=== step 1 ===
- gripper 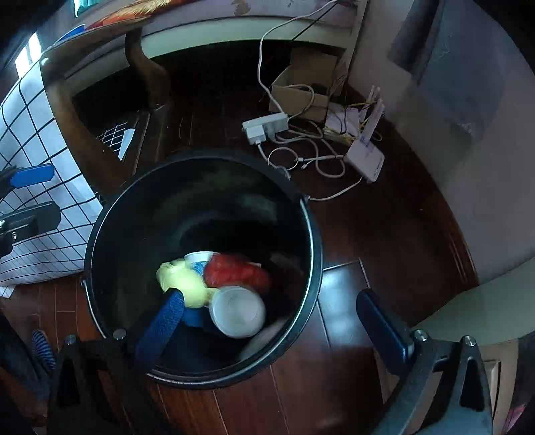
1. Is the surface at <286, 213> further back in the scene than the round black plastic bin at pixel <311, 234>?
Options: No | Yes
Yes
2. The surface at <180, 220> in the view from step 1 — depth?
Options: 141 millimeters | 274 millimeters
274 millimeters
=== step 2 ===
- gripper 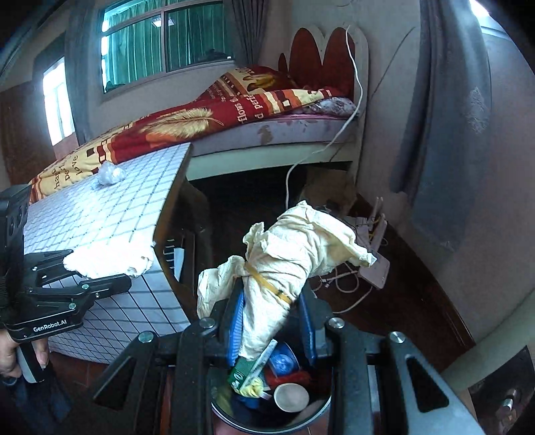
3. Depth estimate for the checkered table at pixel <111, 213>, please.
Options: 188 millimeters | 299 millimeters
299 millimeters
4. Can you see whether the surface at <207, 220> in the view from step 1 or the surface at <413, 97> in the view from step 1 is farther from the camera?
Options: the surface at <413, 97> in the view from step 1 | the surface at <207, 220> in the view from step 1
the surface at <413, 97> in the view from step 1
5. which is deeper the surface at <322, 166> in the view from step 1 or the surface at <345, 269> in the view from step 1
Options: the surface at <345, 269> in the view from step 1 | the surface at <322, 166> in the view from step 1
the surface at <322, 166> in the view from step 1
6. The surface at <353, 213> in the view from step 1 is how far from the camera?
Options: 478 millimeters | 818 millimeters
478 millimeters
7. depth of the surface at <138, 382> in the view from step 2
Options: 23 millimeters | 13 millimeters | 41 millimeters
41 millimeters
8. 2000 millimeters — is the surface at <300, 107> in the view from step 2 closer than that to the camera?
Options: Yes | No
Yes
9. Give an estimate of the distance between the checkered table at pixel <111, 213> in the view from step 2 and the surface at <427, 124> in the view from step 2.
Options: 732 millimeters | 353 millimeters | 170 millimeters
732 millimeters
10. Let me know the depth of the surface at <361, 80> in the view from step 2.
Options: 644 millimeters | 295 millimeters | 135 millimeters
644 millimeters
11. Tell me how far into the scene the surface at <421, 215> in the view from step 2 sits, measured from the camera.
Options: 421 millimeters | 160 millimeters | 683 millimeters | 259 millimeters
421 millimeters
